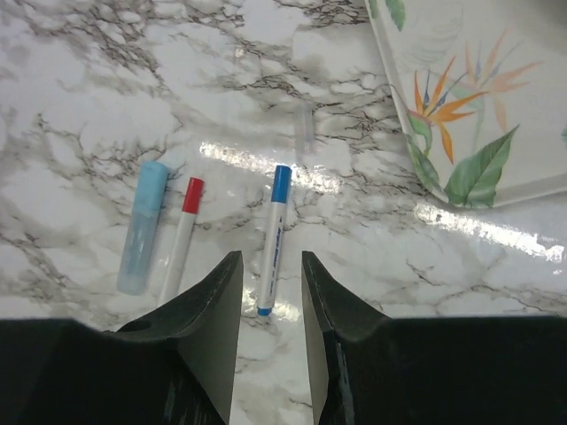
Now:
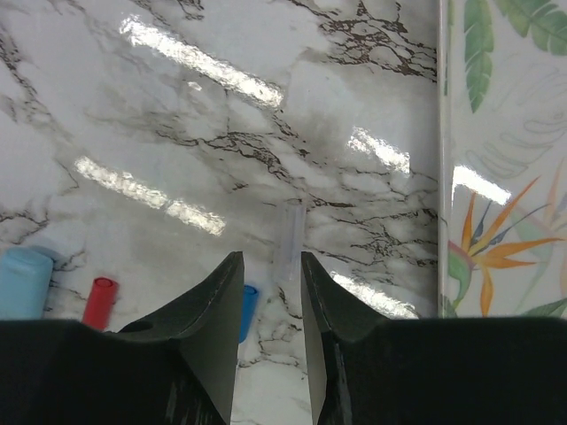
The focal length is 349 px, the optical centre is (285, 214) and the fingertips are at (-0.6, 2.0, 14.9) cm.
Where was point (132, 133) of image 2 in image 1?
[211, 89]
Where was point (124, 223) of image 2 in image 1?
[207, 141]
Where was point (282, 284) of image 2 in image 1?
[304, 161]
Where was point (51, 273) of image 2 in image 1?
[166, 181]
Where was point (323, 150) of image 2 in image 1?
[317, 74]
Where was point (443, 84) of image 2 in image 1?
[370, 12]
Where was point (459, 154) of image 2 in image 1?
[398, 56]
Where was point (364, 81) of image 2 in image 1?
[333, 33]
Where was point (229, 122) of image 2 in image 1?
[262, 72]
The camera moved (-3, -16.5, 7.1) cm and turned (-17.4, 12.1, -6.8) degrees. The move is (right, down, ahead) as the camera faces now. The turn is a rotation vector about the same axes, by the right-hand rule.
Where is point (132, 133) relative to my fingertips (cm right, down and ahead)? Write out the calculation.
Same point in image 1: (211, 89)
Lens distortion: small
Without the rotation = (211, 89) rotated by (17.4, -12.1, 6.8) degrees = (133, -83)
Shift in y = -83 - 133 = -216 px
Pixels from centre = -83 - 214 = -297 px
Depth = (focal length * move down - pixels from centre * move ahead) / shift = (349 * (-16.5) - (-297) * 7.1) / (-216) = (-5758.5 - (-2108.7)) / (-216) = -3649.8 / (-216) = 16.9 cm
Right of the camera = (x - centre x) * depth / focal length = (132 - 285) * 16.9 / 349 = -7.4 cm
Down from the camera = (y - centre y) * depth / focal length = (133 - 214) * 16.9 / 349 = -3.9 cm
Offset = (right, down, depth) - fingertips = (-7.4, -3.9, 16.9) - (-0.6, 2.0, 14.9) = (-6.8, -5.9, 2.0) cm
If I closed now, would that point be between the fingertips? no
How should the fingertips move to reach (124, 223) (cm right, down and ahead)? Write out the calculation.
Same point in image 1: (207, 141)
Lens distortion: small
Without the rotation = (207, 141) rotated by (17.4, -12.1, 6.8) degrees = (126, -9)
Shift in y = -9 - 223 = -232 px
Pixels from centre = -9 - 214 = -223 px
Depth = (focal length * move down - pixels from centre * move ahead) / shift = (349 * (-16.5) - (-223) * 7.1) / (-232) = (-5758.5 - (-1583.3)) / (-232) = -4175.2 / (-232) = 18.0 cm
Right of the camera = (x - centre x) * depth / focal length = (124 - 285) * 18.0 / 349 = -8.3 cm
Down from the camera = (y - centre y) * depth / focal length = (223 - 214) * 18.0 / 349 = 0.5 cm
Offset = (right, down, depth) - fingertips = (-8.3, 0.5, 18.0) - (-0.6, 2.0, 14.9) = (-7.7, -1.5, 3.1) cm
If I closed now, would that point be between the fingertips? no
